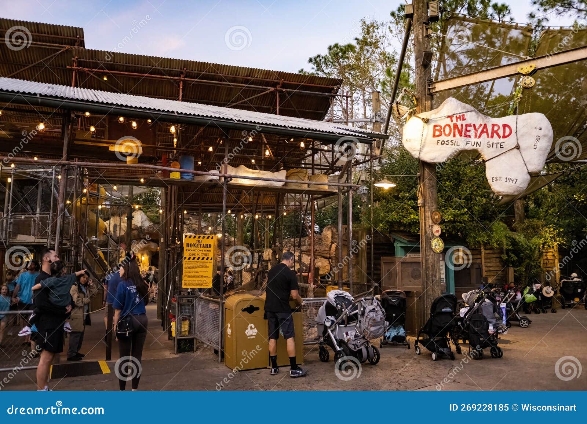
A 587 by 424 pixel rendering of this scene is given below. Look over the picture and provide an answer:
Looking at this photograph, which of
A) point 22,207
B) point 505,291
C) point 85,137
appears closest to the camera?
point 85,137

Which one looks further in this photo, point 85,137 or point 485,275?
point 485,275

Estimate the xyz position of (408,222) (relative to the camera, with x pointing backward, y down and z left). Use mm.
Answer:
(-15320, 377, -4087)

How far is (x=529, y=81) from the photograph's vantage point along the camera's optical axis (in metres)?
9.75

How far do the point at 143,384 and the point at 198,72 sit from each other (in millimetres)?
10296

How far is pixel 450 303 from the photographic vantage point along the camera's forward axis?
845 cm

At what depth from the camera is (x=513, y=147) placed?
963cm

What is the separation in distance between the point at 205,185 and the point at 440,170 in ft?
31.6

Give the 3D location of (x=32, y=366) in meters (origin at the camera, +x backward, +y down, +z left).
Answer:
(-6.90, 2.46, 4.16)

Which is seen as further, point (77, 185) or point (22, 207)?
point (22, 207)

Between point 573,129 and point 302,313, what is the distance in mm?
8833

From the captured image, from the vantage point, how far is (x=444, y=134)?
9773 millimetres

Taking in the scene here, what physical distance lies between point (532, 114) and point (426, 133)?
93.3 inches

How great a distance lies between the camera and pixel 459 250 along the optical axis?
1580 centimetres

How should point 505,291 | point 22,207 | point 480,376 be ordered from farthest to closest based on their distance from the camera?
point 22,207 → point 505,291 → point 480,376

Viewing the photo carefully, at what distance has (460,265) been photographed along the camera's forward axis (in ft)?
52.4

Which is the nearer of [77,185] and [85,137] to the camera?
[77,185]

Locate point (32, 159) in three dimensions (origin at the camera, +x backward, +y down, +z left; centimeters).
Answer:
(-777, -94, 469)

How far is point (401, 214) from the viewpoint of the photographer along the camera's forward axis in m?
15.4

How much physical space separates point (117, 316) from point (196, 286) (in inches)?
128

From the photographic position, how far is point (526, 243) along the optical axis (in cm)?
1869

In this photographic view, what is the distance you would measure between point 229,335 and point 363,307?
263 cm

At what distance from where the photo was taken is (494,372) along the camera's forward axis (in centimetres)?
729
